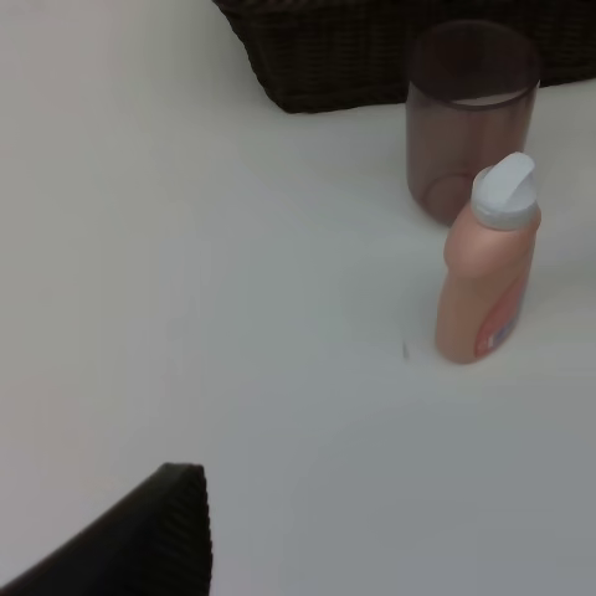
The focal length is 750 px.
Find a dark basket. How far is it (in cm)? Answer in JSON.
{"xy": [320, 55], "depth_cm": 41.2}
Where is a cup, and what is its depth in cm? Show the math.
Position in the image: (473, 68)
Edge pixels: (406, 119), (528, 126)
Span in the image = sqrt((528 - 406)**2 + (126 - 119)**2) = 122 px
Real span ~ 5.7 cm
Distance from the camera = focal length * real span / span in the image = 750 * 5.7 / 122 = 35.0 cm
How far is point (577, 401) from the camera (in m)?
0.346
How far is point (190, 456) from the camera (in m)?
0.325
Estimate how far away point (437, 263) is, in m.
0.389
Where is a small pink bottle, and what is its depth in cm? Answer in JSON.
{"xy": [489, 247], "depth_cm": 30.0}
